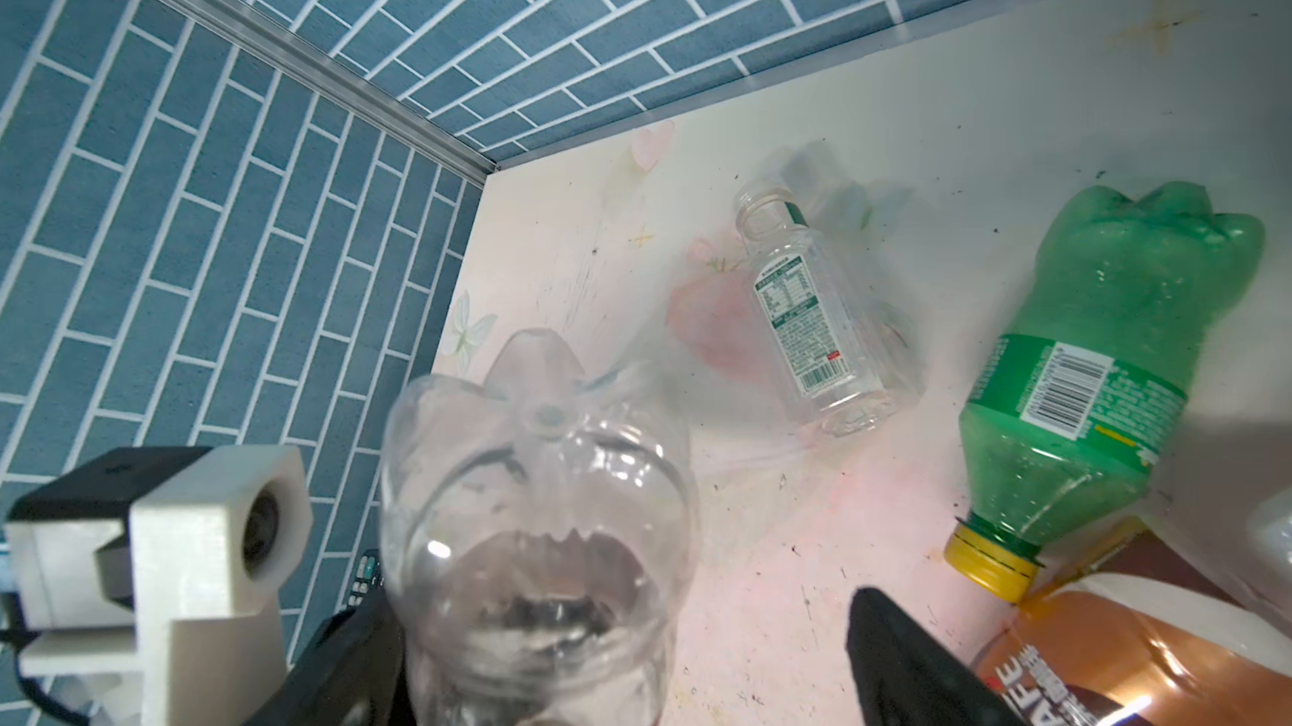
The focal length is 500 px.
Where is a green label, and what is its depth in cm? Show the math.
Position in the image: (1062, 387)
Edges: (1062, 436), (1096, 352)
Span in the image = √((1096 - 1062)² + (436 - 352)²) = 91 px
Real span ≈ 3.2 cm
Distance from the camera = focal length × real span / span in the image = 500 × 3.2 / 91 = 17.6 cm
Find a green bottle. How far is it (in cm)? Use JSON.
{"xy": [1147, 269], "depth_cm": 19.0}
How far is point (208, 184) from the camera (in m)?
0.54
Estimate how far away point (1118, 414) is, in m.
0.18
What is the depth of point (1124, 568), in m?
0.17
